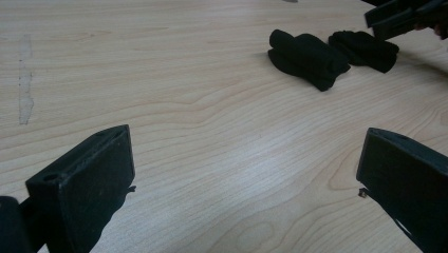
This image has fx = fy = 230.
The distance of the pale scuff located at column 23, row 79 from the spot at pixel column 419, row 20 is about 0.413 m.
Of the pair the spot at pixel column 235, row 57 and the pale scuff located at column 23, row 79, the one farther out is the spot at pixel column 235, row 57.
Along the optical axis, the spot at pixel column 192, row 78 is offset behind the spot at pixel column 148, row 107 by 0.041 m.
